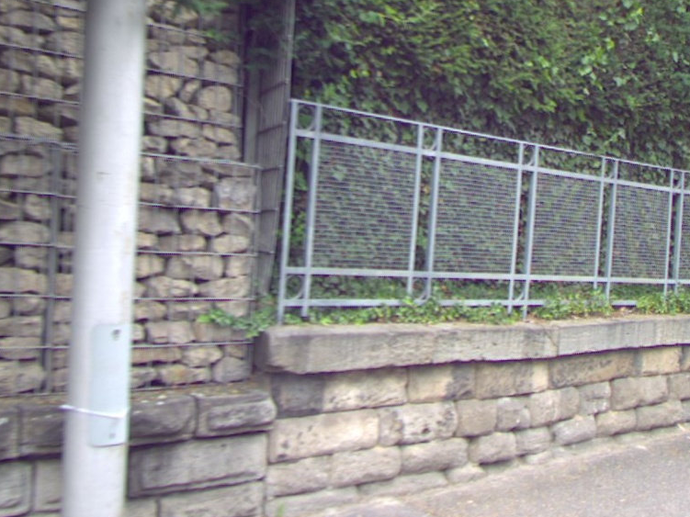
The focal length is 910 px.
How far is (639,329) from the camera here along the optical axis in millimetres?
6070

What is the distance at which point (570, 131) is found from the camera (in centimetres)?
620

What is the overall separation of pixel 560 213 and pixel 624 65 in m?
1.08

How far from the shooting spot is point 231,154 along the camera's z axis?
506 centimetres

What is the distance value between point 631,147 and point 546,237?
1.21 m

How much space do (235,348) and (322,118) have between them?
52.6 inches

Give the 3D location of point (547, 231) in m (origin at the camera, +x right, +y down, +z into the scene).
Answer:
(1.32, -0.17, 6.00)

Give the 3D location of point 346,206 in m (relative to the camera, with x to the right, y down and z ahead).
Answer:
(0.01, -0.27, 4.91)

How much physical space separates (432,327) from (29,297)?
2.06 metres

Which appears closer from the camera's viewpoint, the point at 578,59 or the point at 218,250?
the point at 218,250

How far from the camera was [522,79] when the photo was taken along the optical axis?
5.57 m

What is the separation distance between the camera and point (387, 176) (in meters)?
5.11

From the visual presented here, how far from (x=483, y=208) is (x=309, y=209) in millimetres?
1304

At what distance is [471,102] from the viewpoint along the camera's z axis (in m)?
5.51

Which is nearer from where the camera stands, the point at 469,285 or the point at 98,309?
the point at 98,309

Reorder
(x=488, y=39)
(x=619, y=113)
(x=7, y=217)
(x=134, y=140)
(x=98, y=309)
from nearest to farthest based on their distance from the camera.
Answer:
(x=98, y=309) → (x=7, y=217) → (x=134, y=140) → (x=488, y=39) → (x=619, y=113)

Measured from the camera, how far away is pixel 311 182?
4915mm

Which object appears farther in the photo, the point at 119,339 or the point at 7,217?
the point at 119,339

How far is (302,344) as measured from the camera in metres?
4.22

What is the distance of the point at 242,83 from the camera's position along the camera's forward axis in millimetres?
4922

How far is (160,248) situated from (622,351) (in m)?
3.43

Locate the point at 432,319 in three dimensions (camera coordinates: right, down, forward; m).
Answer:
(0.47, 0.31, 4.91)

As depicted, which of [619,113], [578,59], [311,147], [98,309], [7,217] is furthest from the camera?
[619,113]
